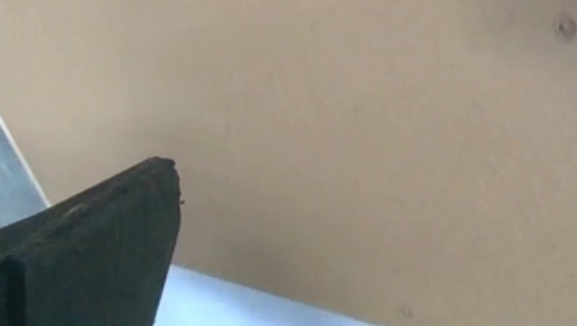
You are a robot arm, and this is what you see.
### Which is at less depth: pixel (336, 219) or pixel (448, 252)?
Pixel (448, 252) is closest.

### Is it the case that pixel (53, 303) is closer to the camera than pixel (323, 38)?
yep

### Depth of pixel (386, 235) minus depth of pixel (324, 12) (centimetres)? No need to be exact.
Pixel (386, 235) is 4 cm farther back.

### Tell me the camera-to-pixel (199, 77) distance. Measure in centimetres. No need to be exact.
I'd estimate 30 cm.

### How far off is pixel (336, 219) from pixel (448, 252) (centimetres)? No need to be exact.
5 cm or so.

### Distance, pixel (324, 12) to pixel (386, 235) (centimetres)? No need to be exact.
I'd say 9 cm.

